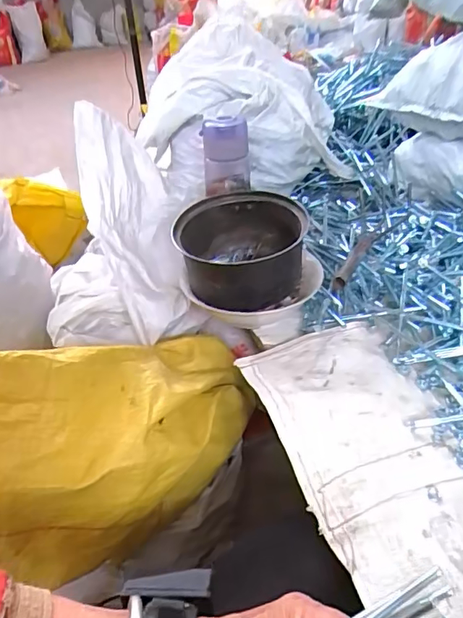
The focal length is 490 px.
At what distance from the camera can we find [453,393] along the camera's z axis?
1.824 feet

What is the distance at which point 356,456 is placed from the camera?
470mm

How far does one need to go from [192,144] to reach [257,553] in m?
0.647

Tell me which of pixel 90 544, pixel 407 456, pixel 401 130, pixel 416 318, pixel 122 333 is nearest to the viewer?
pixel 407 456

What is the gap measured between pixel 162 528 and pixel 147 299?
297mm

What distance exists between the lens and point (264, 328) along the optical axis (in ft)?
2.223

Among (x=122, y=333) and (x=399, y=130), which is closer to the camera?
(x=122, y=333)

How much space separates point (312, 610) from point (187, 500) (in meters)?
0.315

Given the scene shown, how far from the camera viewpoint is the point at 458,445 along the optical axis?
49.1 centimetres

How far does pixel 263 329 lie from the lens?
0.677 m

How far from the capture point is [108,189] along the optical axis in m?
0.654

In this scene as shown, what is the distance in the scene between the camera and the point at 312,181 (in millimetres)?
1049

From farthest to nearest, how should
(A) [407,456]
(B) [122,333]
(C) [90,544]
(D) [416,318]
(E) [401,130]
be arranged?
1. (E) [401,130]
2. (B) [122,333]
3. (D) [416,318]
4. (C) [90,544]
5. (A) [407,456]

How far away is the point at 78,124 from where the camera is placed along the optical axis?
2.091ft

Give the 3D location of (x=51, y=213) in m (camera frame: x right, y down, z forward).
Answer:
(-0.353, -0.187, 0.956)

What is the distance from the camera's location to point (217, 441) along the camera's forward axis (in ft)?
2.139

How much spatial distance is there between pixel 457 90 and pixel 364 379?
0.576 m

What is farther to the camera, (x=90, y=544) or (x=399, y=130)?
(x=399, y=130)

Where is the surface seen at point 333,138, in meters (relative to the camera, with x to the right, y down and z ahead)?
(0.239, -0.397, 1.135)

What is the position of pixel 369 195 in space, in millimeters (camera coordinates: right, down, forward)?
(274, -225, 967)

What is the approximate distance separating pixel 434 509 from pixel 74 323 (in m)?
0.478

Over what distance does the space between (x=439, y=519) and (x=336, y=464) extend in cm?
9.8
